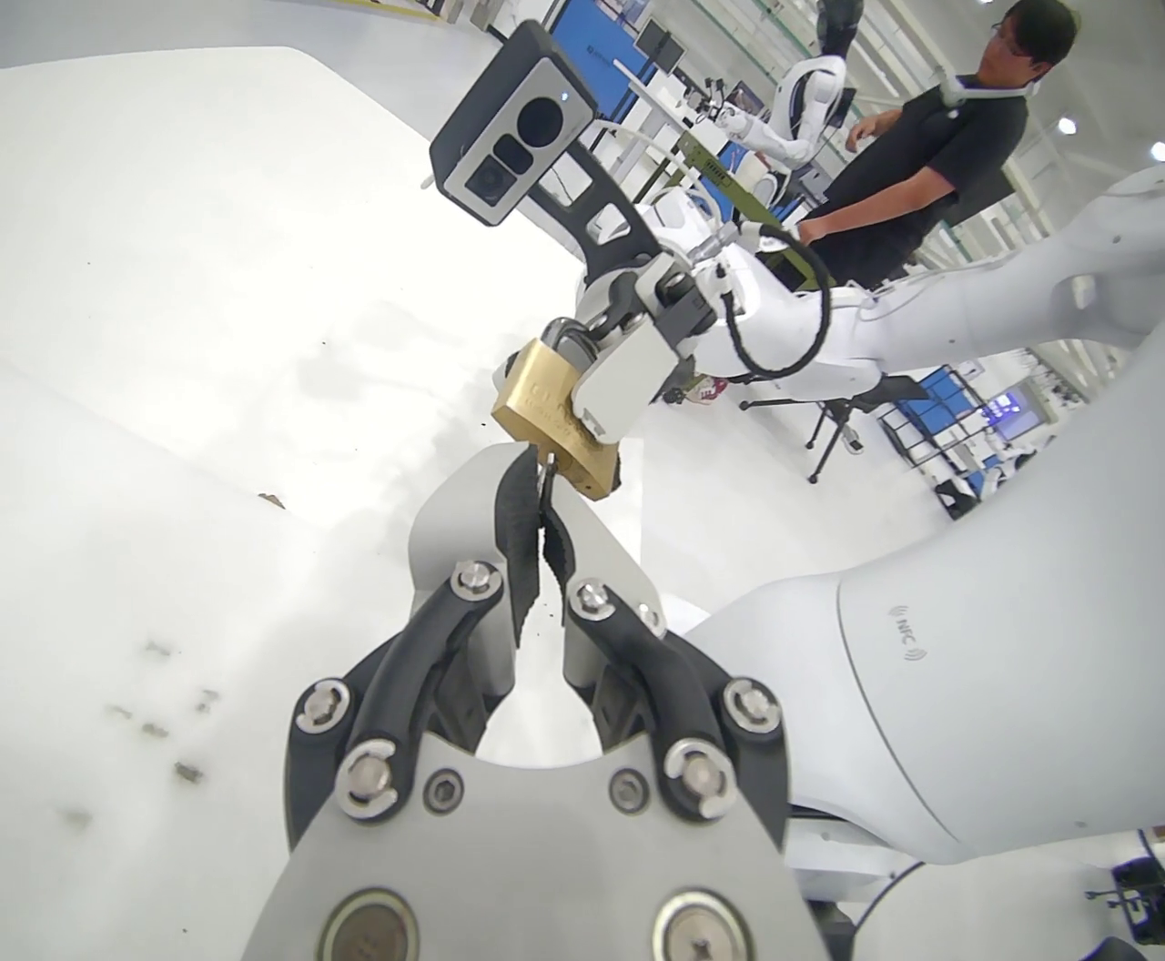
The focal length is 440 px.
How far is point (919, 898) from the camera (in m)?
1.45
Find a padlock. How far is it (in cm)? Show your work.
Location: (542, 408)
Endpoints: (509, 373), (618, 462)
Apparent span = sqrt((618 - 509)^2 + (462 - 373)^2) = 141 px
Actual span ≈ 4.5 cm
Depth = focal length * actual span / apparent span = 440 * 4.5 / 141 = 14.0 cm
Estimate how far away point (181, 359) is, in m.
0.22
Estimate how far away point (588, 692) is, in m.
0.09
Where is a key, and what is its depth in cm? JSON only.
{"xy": [546, 473], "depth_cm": 13.2}
